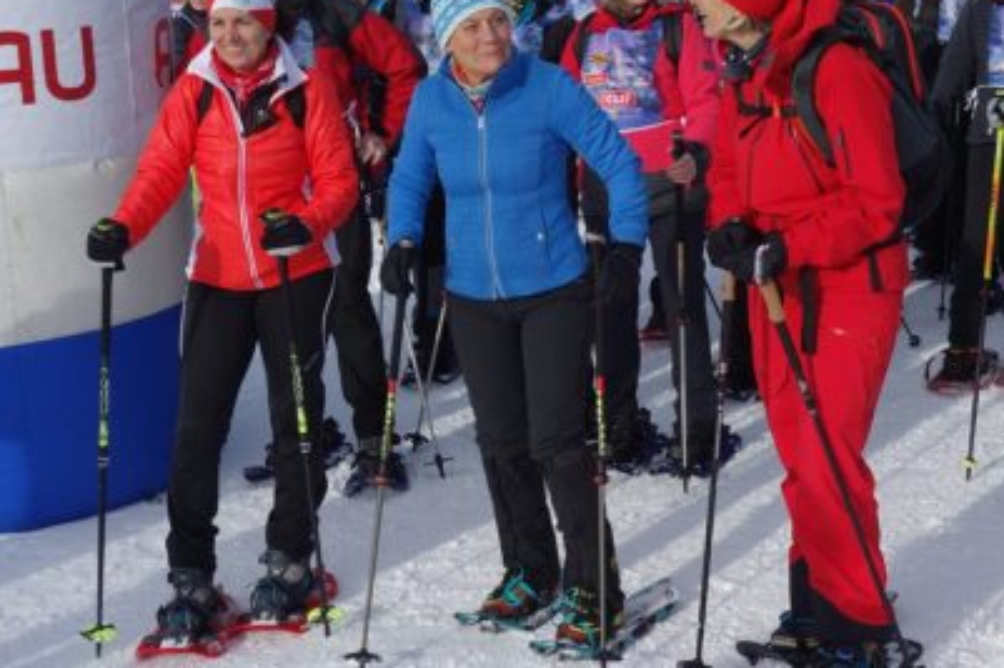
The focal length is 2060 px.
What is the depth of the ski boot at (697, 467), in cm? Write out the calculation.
Endpoints: (649, 468), (743, 443)
True size ≈ 29.9 cm
Apparent size = √((743 - 649)² + (468 - 443)²) = 97 px
Depth = focal length × true size / apparent size = 2060 × 29.9 / 97 = 635.0 cm
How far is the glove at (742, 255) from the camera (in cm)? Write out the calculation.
Endpoints: (707, 250), (785, 250)
True size ≈ 18.2 cm
Apparent size = 785 - 707 = 78 px
Depth = focal length × true size / apparent size = 2060 × 18.2 / 78 = 480.7 cm
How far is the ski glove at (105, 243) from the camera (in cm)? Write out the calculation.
Endpoints: (107, 217), (107, 265)
True size ≈ 11.7 cm
Apparent size = 265 - 217 = 48 px
Depth = focal length × true size / apparent size = 2060 × 11.7 / 48 = 502.1 cm
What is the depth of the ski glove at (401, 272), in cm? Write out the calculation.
Endpoints: (403, 242), (394, 295)
True size ≈ 12.9 cm
Apparent size = √((403 - 394)² + (295 - 242)²) = 54 px
Depth = focal length × true size / apparent size = 2060 × 12.9 / 54 = 492.1 cm
